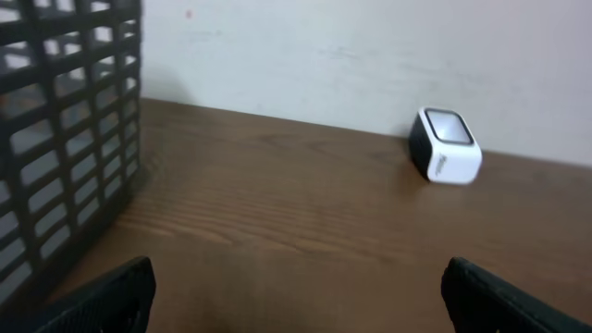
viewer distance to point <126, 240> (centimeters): 30.2
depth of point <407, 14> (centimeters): 51.8
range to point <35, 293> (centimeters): 22.6
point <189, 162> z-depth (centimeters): 43.7
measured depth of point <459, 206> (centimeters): 44.5
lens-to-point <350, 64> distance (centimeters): 56.4
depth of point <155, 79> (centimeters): 58.6
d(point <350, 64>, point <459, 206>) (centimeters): 31.3
